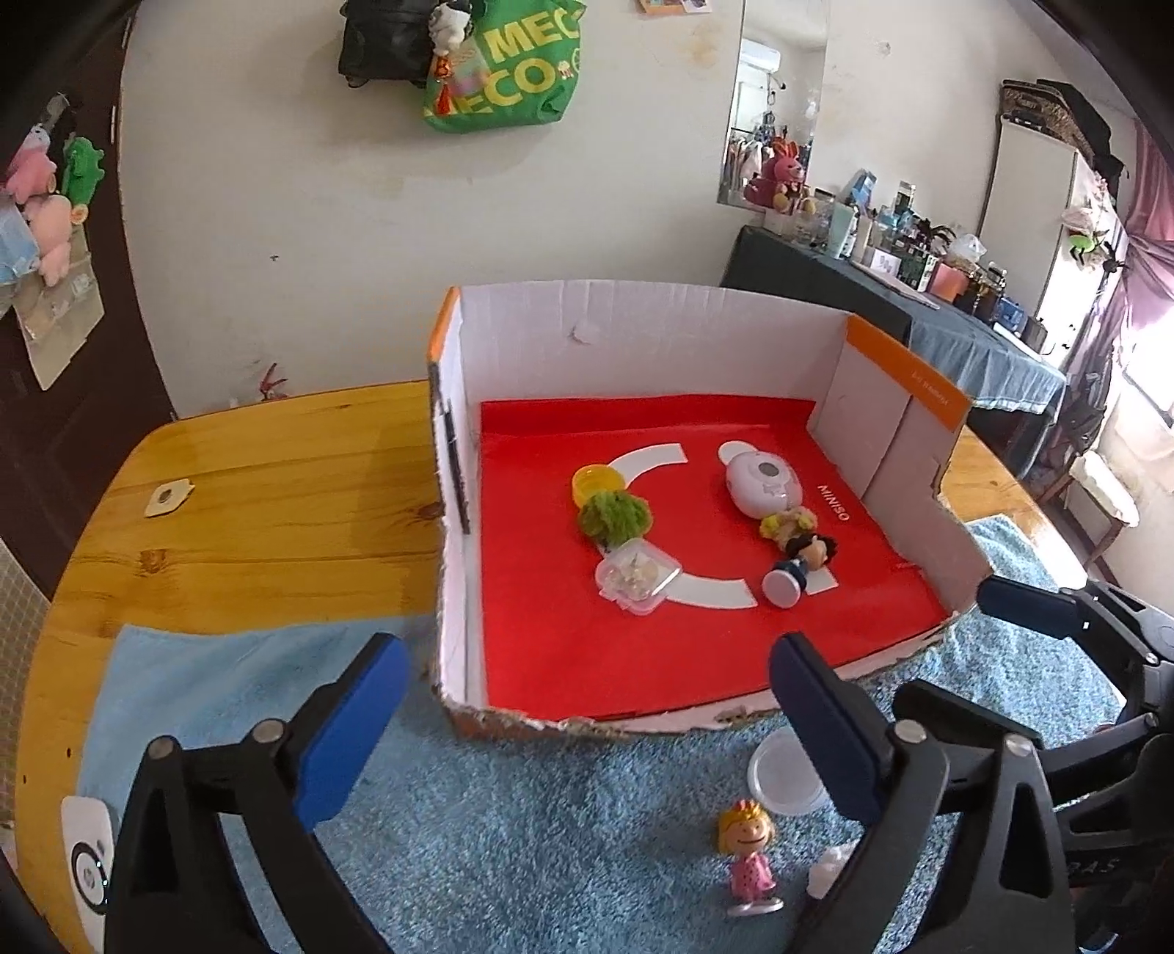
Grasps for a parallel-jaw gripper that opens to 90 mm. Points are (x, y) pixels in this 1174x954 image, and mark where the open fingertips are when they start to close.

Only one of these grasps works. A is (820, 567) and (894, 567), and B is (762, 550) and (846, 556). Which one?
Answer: B

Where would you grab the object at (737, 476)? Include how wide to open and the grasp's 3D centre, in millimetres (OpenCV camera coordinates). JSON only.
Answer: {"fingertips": [[706, 503], [822, 514]], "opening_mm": 79, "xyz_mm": [109, 0, 260]}

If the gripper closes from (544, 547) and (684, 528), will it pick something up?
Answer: Yes

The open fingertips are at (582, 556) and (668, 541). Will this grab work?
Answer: Yes

